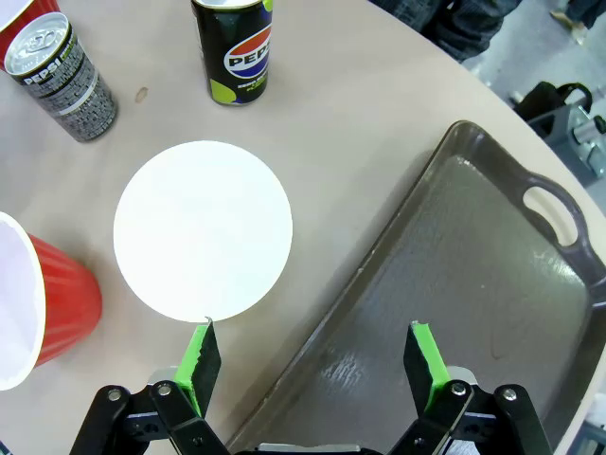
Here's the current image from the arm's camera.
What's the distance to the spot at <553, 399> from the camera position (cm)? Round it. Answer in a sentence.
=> The range from the camera to the spot at <553, 399> is 26 centimetres.
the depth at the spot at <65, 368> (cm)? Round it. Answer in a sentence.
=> In camera coordinates, the spot at <65, 368> has a depth of 21 centimetres.
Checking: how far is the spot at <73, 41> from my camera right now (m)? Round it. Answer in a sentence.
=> The range from the camera to the spot at <73, 41> is 0.15 metres.
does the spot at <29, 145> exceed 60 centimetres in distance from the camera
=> No
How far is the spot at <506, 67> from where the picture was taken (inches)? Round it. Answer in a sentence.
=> The spot at <506, 67> appears at a camera distance of 49 inches.
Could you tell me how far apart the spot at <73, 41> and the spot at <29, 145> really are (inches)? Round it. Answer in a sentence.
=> Measured point to point, the spot at <73, 41> and the spot at <29, 145> are 6 inches apart.
